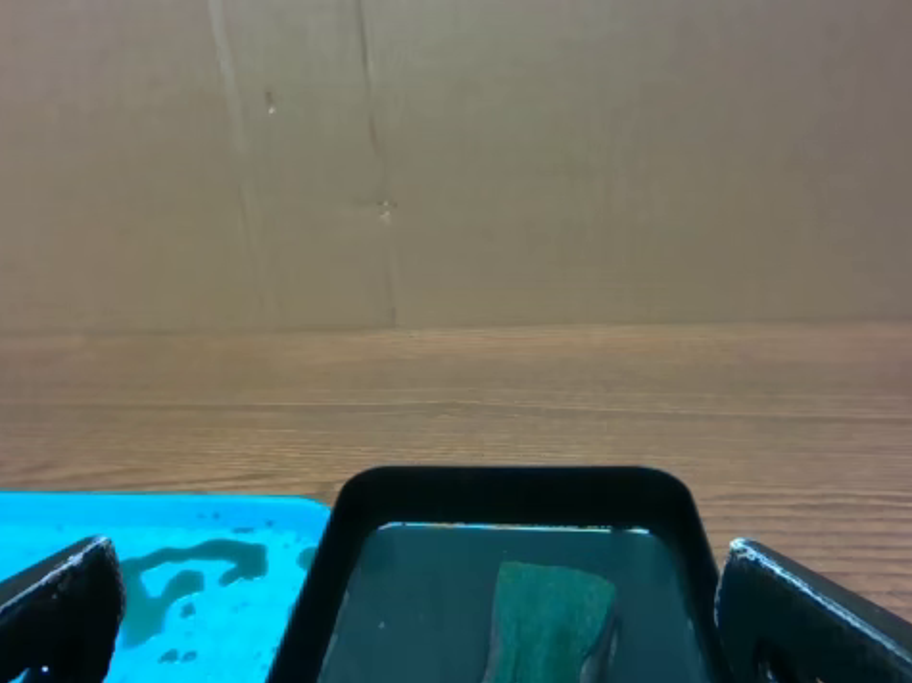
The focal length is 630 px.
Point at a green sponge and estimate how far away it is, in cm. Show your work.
Location: (552, 614)
Opposite edges: (492, 625), (613, 637)
Size in pixels = √((613 - 492)² + (637 - 625)²) = 122 px
Actual size ≈ 5.7 cm
Depth = focal length × actual size / size in pixels = 630 × 5.7 / 122 = 29.4 cm
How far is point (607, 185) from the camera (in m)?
0.570
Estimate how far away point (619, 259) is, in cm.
59.6
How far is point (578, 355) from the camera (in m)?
0.568
